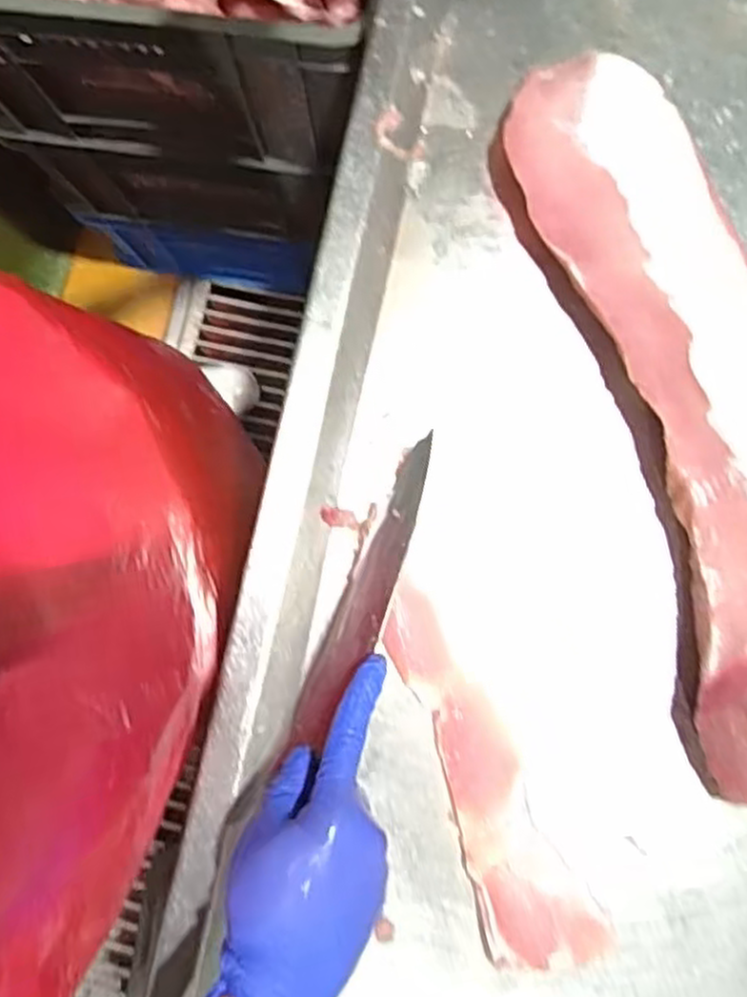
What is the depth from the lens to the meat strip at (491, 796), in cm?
48.6
